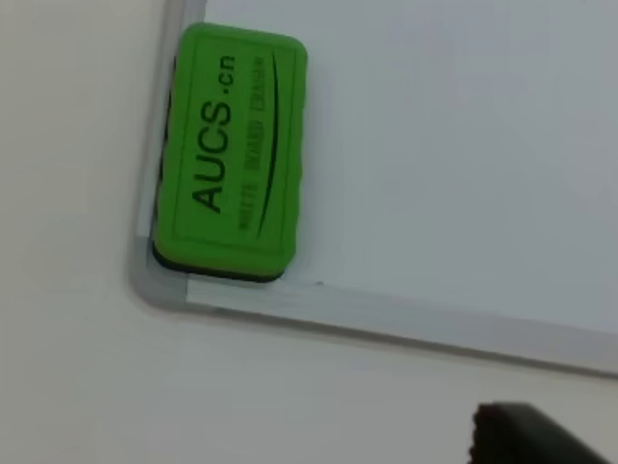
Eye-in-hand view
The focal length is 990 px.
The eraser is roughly 0.055m across.
